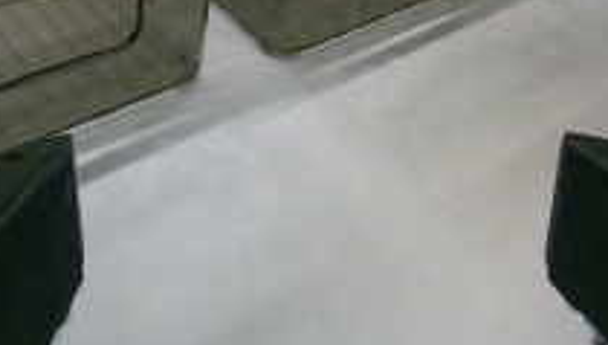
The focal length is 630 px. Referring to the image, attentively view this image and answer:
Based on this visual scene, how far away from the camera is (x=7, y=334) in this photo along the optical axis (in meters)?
0.070

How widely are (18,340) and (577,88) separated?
292 mm

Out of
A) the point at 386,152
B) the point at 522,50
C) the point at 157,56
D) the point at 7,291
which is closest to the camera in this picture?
the point at 7,291

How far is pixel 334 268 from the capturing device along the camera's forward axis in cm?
20.8

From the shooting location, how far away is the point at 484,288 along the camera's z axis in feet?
0.708

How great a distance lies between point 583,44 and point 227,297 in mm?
246

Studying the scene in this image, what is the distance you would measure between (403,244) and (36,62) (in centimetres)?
15.4

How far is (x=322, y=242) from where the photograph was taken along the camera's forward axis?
21.3cm

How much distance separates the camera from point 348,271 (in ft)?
0.681

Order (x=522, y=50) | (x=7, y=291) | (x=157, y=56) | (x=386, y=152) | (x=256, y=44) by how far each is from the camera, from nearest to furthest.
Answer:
(x=7, y=291) → (x=157, y=56) → (x=386, y=152) → (x=256, y=44) → (x=522, y=50)

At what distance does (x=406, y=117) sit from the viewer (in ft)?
0.870

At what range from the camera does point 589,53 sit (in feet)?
1.089

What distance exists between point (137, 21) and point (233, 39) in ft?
0.242

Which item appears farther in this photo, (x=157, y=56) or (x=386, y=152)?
(x=386, y=152)

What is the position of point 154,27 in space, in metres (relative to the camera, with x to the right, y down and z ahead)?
(-0.052, -0.050, 0.211)

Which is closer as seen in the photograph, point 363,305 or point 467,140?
point 363,305

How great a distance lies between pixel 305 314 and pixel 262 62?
11.7 cm

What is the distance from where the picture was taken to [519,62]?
1.024ft

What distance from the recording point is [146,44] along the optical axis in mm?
214

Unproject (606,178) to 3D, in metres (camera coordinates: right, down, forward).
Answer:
(0.041, 0.001, 0.088)

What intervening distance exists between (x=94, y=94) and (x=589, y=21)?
277mm

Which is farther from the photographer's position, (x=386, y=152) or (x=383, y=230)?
(x=386, y=152)

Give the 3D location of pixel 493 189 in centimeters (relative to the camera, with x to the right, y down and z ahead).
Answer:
(7.3, 0.6, 24.8)
